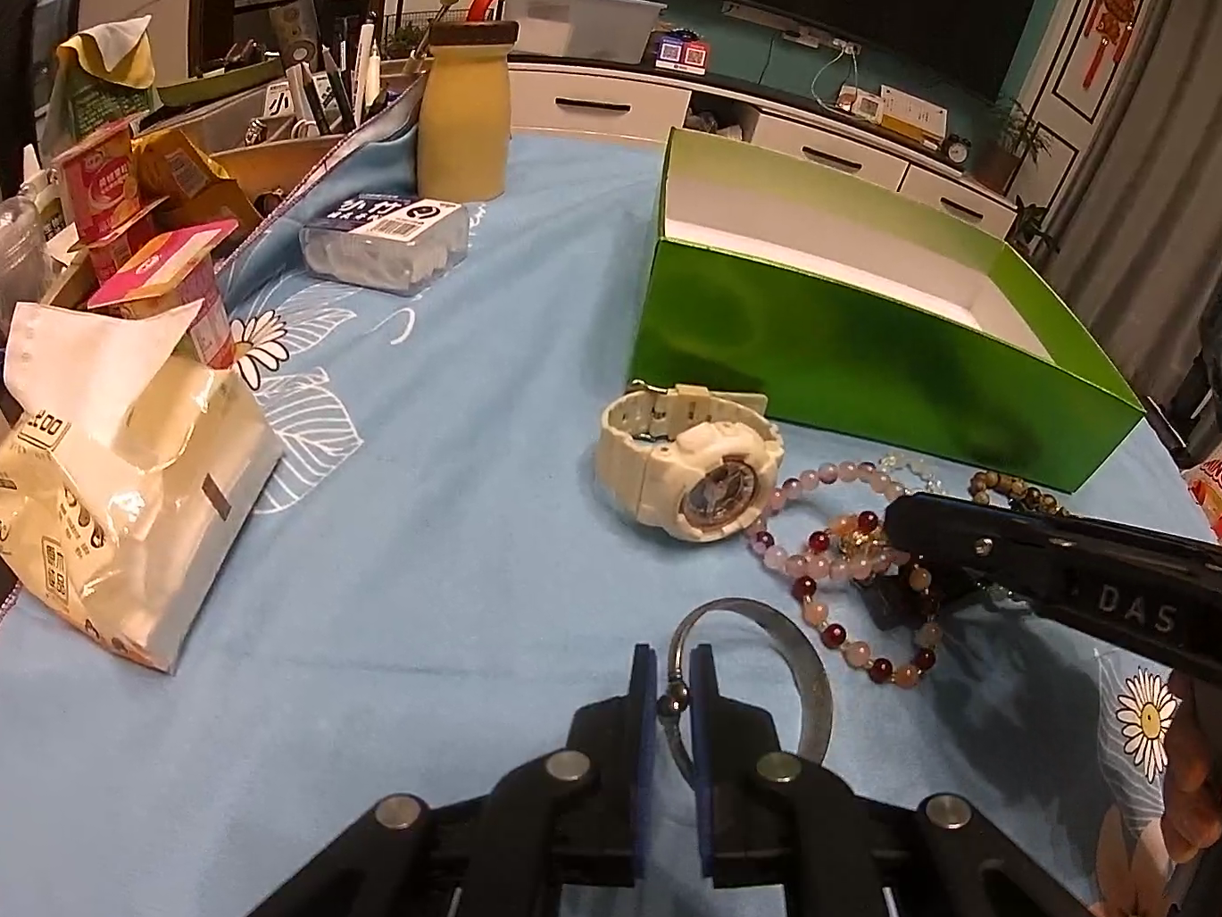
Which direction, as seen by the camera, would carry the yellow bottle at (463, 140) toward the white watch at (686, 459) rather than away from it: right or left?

right

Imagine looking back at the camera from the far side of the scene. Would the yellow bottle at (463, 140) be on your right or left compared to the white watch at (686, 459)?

right

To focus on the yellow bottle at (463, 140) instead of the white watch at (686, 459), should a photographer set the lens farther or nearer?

farther

